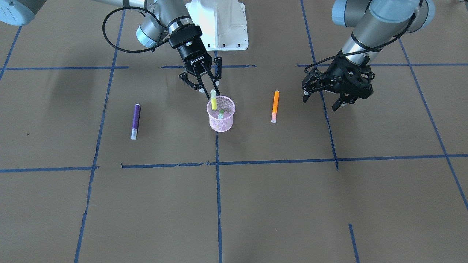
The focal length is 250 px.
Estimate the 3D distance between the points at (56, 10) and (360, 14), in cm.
118.8
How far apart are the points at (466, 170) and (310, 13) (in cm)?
84.4
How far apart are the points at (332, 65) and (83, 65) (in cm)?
89.3
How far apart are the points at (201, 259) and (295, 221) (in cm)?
30.0
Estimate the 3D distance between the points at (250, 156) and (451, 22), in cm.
115.3
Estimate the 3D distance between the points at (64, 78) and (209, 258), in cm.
82.7
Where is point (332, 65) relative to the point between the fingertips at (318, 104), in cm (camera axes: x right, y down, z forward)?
-0.3, -8.3, -10.9
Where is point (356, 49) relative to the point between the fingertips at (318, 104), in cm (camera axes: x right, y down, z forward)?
2.3, -10.0, -17.7
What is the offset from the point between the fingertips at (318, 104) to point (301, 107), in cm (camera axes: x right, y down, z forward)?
0.6, -1.3, 20.5
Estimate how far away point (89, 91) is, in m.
0.925
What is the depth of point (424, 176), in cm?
84.4
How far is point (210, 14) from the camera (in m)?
0.950
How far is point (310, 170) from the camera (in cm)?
84.0
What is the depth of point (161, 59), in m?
1.005
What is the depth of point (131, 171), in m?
0.812
